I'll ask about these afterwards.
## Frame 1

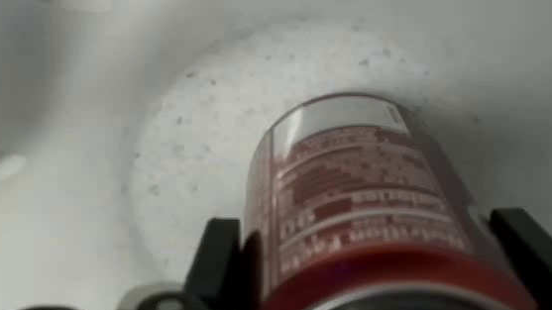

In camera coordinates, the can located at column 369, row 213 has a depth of 134 millimetres.
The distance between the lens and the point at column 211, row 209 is 212 millimetres.
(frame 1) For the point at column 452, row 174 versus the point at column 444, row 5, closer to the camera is the point at column 452, row 174.
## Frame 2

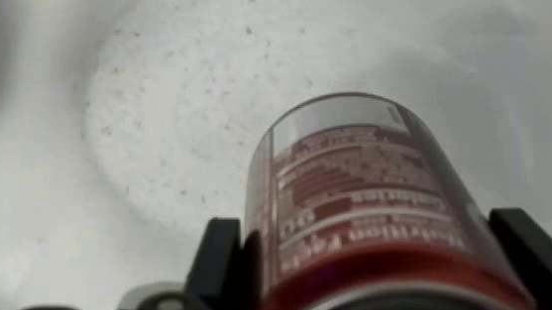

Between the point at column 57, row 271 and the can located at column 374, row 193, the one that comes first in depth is the can located at column 374, row 193.
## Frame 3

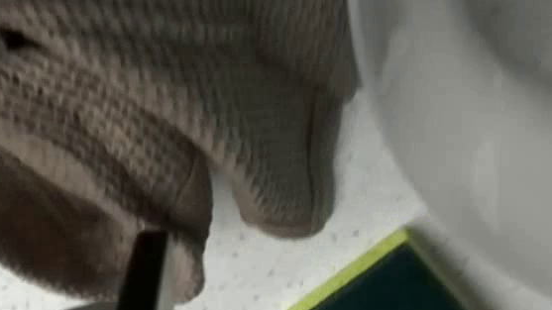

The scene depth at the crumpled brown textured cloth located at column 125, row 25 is 196 millimetres.
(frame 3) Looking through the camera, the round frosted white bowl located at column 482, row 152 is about 260 millimetres away.
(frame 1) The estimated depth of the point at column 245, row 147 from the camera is 205 millimetres.
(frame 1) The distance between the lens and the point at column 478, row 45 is 195 millimetres.
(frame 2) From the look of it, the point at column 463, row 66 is 256 millimetres from the camera.
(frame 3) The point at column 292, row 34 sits 231 millimetres from the camera.
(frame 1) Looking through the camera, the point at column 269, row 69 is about 198 millimetres away.
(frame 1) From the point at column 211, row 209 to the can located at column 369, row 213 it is 86 millimetres.
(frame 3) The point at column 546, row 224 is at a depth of 244 millimetres.
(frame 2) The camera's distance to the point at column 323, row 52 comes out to 254 millimetres.
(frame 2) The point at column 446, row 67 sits 257 millimetres from the camera.
